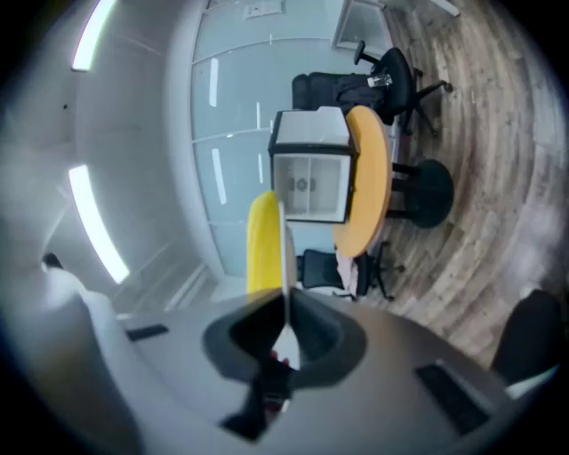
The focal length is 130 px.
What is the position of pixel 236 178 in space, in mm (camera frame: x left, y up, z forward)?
(546, 517, 1395)

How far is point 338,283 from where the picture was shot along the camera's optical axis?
1.412 metres

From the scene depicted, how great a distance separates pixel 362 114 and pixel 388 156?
0.317 meters

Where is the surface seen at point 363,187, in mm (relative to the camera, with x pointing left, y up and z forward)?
(-356, 175, 561)

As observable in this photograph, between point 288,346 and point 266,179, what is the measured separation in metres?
2.166

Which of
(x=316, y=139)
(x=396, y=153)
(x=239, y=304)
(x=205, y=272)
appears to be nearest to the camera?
(x=239, y=304)

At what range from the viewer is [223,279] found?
221.1 centimetres

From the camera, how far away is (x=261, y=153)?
125.2 cm

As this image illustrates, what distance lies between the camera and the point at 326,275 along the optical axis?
1479mm

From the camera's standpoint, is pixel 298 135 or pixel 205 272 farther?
pixel 205 272

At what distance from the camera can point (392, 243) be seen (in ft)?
3.814

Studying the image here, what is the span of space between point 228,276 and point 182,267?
2.684 ft

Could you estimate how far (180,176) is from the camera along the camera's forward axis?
1452 mm

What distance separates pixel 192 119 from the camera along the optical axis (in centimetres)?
111.4

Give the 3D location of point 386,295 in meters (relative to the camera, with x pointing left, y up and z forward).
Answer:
(-1.067, -0.756, 1.137)

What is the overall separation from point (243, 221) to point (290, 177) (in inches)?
38.54

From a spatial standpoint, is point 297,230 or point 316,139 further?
point 297,230

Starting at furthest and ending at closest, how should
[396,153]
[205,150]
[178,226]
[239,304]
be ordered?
[178,226]
[205,150]
[396,153]
[239,304]

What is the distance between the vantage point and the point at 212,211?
1.621 metres

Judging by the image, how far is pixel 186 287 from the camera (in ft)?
5.387

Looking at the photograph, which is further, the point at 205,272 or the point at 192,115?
the point at 205,272

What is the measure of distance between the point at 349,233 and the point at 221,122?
1.586 meters

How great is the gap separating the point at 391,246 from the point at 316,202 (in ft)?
3.267
